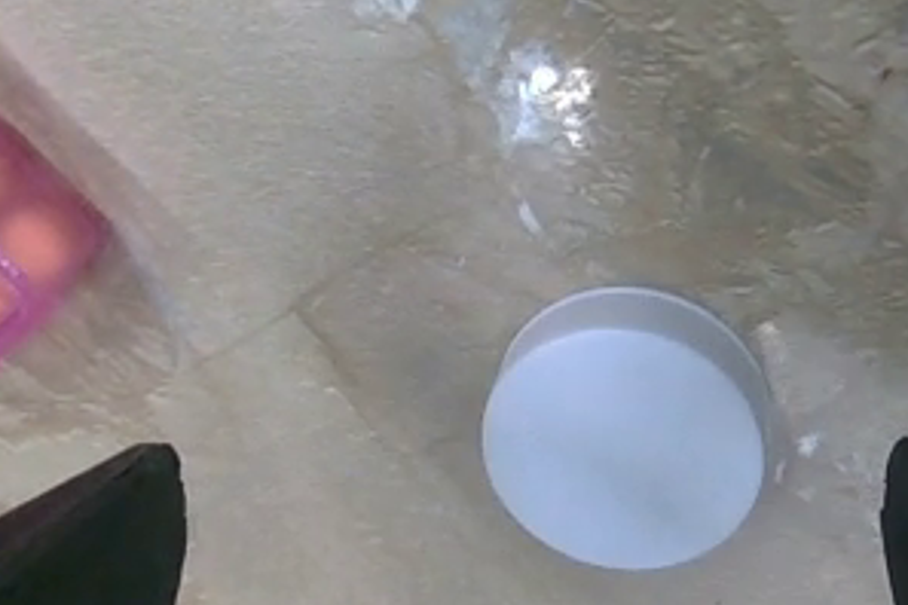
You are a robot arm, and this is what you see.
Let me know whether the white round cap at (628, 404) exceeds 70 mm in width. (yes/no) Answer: no
